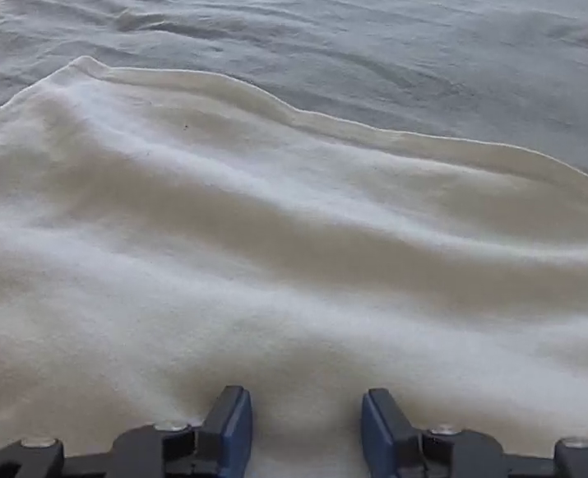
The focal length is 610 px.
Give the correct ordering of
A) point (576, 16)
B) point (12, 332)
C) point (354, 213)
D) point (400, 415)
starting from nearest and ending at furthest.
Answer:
point (400, 415)
point (12, 332)
point (354, 213)
point (576, 16)

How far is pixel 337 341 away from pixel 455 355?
39mm

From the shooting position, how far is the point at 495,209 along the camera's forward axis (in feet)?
0.854

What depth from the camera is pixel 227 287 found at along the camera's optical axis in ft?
0.672

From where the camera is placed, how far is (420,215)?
0.256 metres

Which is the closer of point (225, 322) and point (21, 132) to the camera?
point (225, 322)

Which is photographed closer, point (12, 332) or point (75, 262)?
point (12, 332)

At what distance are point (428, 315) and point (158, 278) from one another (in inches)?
3.68

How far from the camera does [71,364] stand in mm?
168

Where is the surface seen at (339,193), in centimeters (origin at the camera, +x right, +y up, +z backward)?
(1.9, 1.9, -26.2)

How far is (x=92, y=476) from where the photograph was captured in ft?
0.276

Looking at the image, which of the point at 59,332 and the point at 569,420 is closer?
the point at 569,420

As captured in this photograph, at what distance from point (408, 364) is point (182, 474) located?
0.102 meters

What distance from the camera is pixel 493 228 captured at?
25.2 centimetres

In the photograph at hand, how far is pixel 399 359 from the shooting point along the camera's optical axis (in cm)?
18.2

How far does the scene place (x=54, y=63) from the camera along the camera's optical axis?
367 millimetres

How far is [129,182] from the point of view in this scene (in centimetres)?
24.6

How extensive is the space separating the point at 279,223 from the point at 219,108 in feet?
0.309

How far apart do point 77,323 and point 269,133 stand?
0.486 ft

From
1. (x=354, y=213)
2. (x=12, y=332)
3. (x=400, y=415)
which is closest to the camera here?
(x=400, y=415)

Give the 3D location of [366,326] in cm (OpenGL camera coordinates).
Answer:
(2.3, -2.8, -19.5)

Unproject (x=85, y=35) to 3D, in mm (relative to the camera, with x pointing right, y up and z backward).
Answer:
(-150, 147, -407)

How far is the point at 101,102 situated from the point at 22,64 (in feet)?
0.390
